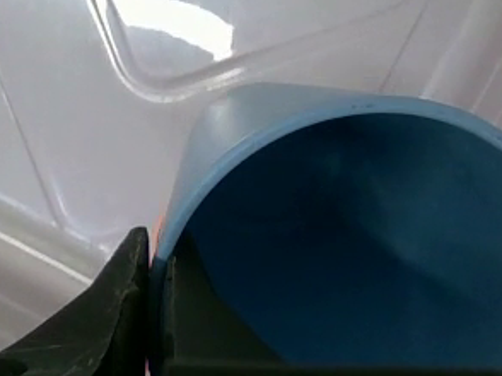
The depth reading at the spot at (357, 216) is 22 centimeters.
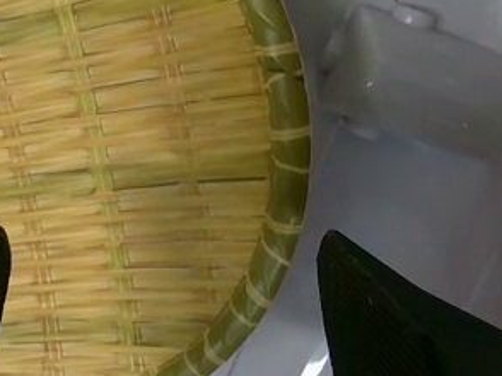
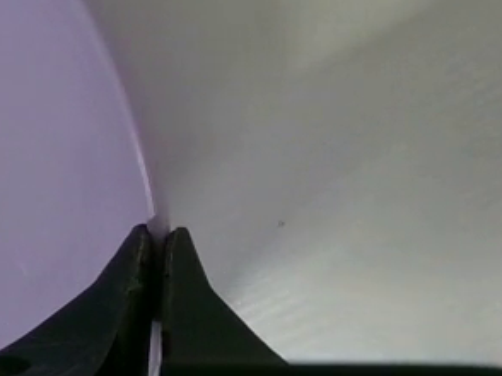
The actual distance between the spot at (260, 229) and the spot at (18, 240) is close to 7 centimeters.
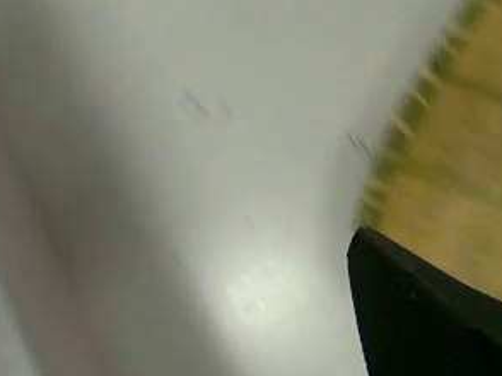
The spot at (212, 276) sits 38 centimeters from the camera.
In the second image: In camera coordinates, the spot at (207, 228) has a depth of 18 centimeters.
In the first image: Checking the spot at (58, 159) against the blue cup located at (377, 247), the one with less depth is the blue cup located at (377, 247).
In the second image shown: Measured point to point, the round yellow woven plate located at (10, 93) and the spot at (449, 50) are 12 centimeters apart.
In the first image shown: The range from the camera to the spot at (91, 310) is 10 centimeters.
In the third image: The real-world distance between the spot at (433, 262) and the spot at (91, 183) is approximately 10 centimeters.
